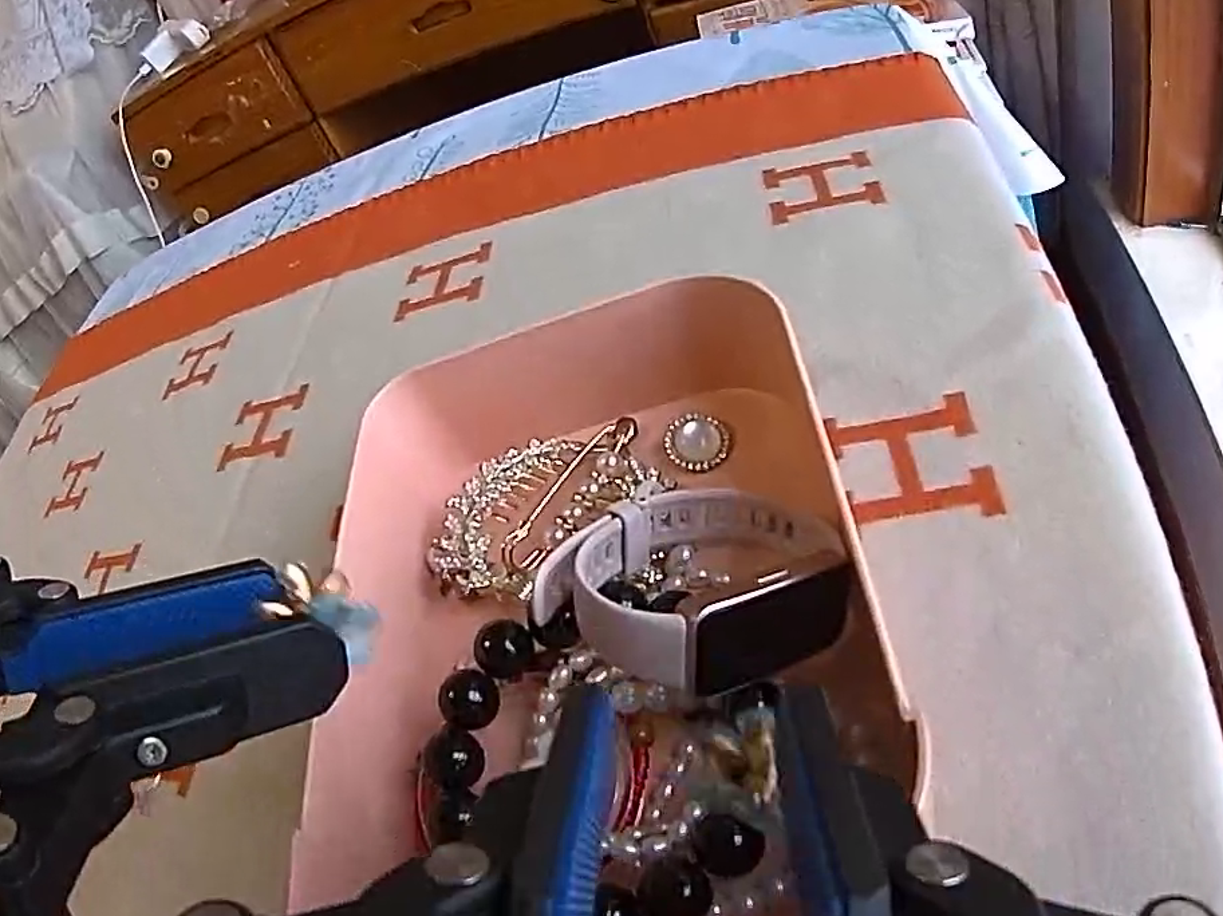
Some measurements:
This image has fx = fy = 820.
To be at the watch, must the pink tray seen at [677, 348] go farther from the camera or closer to it?
Options: closer | farther
=> closer
On the screen, which way vertically is the pink tray seen at [677, 348] from the watch? Up or down?
Options: down | up
=> up
Is the watch too wide for the robot's fingers, which open to 30 millimetres?
Options: No | Yes
=> Yes
